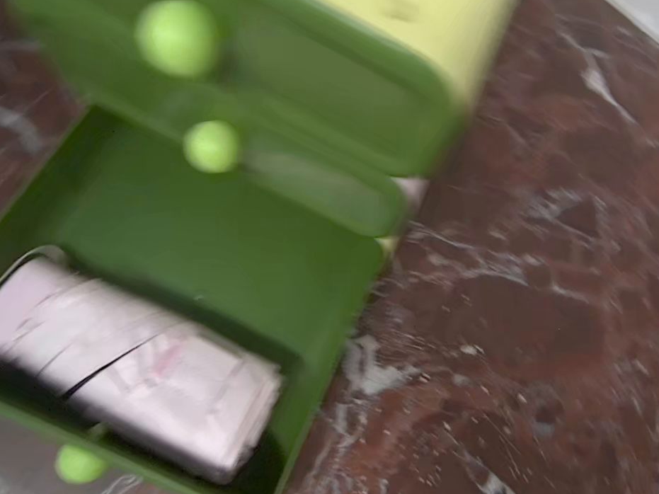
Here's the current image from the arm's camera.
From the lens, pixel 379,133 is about 7.4in away.
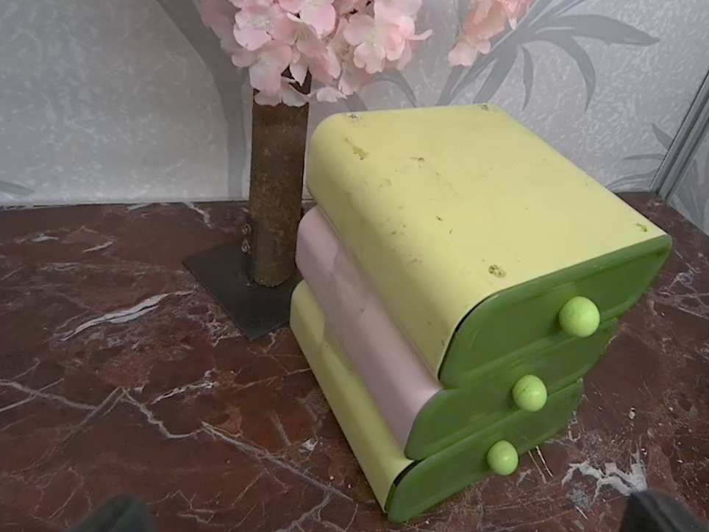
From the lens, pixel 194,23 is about 22.6in away.
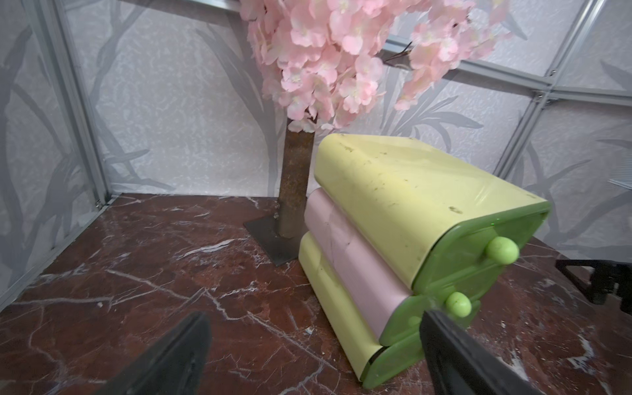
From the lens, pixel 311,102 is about 11.4in away.
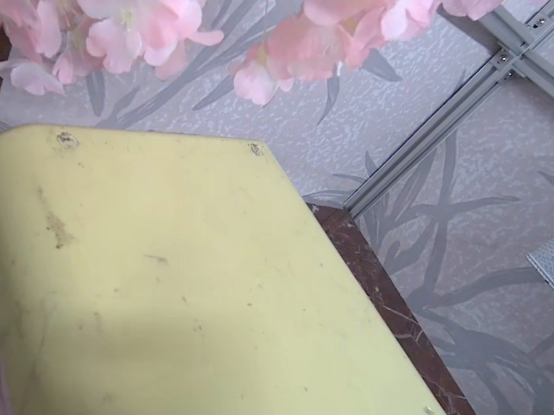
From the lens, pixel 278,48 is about 8.4in away.
